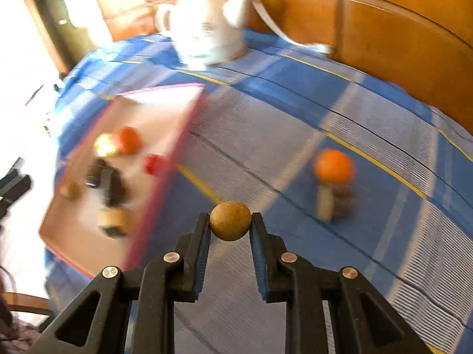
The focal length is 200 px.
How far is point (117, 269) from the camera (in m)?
0.07
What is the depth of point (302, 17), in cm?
34.4
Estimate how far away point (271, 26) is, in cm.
32.8
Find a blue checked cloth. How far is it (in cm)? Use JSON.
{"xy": [330, 103], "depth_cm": 27.3}
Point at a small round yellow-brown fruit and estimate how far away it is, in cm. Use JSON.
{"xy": [231, 219], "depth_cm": 10.5}
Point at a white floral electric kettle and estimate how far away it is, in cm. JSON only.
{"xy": [207, 23], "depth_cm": 31.2}
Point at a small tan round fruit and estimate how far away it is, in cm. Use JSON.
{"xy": [70, 190], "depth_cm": 23.0}
